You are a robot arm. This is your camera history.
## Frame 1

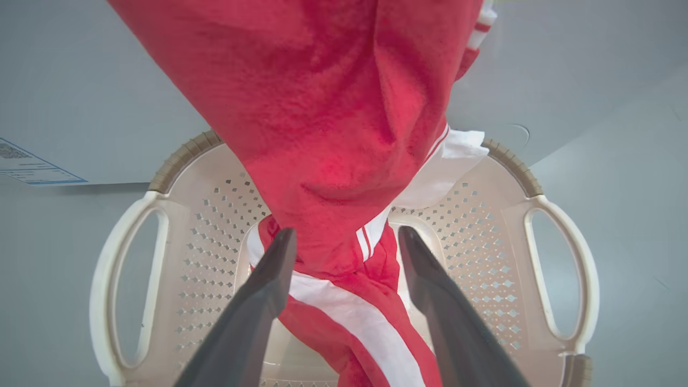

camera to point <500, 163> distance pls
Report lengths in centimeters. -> About 18.9 cm.
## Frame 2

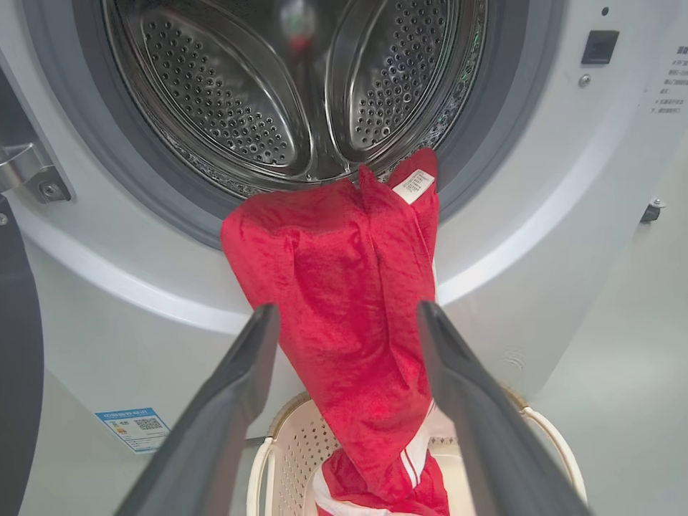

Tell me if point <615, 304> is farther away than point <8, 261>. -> Yep.
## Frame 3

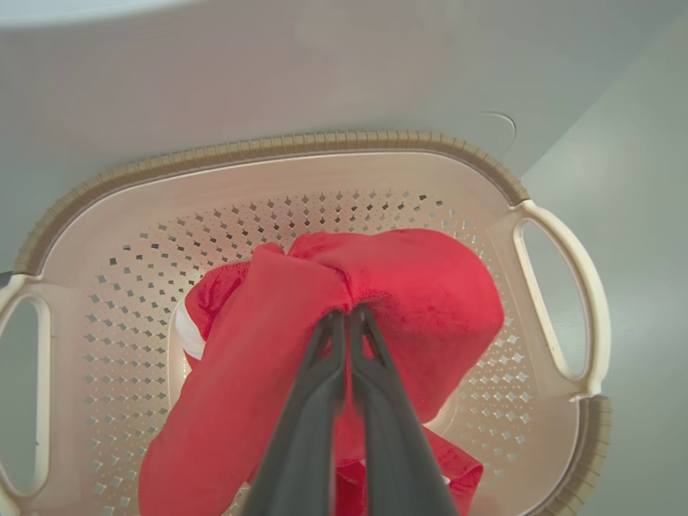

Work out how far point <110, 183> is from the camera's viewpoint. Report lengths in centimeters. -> About 20.4 cm.
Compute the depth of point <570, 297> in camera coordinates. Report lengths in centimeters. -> About 39.6 cm.
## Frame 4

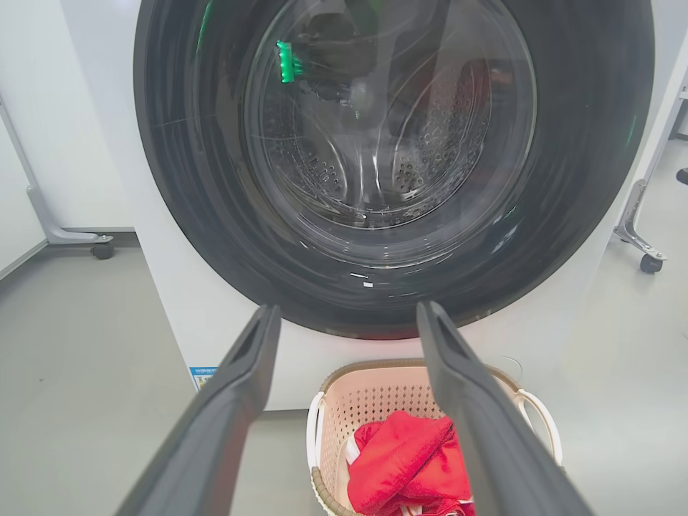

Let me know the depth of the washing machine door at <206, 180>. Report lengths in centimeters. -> About 36.4 cm.
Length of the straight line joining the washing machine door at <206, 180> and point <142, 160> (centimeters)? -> About 8.1 cm.
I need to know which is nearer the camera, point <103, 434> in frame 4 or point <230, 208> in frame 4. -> Point <230, 208> in frame 4.
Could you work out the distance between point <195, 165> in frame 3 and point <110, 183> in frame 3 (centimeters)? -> About 4.9 cm.
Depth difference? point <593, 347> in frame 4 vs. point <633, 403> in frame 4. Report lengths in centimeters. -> About 12.5 cm.
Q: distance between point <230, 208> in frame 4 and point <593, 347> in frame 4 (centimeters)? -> About 86.8 cm.
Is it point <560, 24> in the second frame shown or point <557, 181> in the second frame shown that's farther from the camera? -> Point <557, 181> in the second frame shown.
